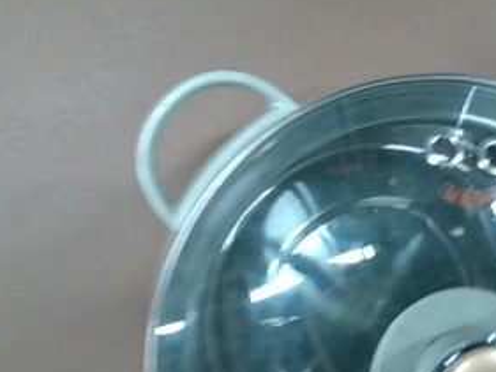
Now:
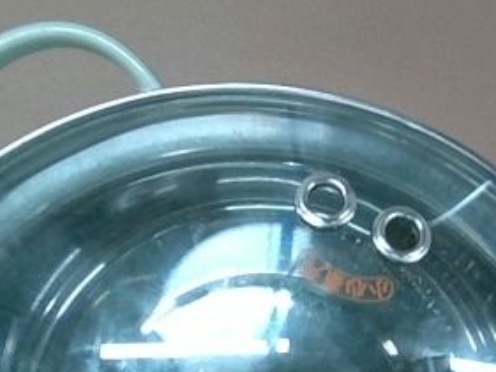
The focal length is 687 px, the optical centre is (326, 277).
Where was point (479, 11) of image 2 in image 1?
out of view
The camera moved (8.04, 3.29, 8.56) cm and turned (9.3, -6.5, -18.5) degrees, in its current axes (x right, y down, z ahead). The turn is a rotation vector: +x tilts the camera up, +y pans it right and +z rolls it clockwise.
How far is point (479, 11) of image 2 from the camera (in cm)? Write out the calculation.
Match in image 1: out of view, so can't triangulate
Estimated depth ≈ 33.1 cm
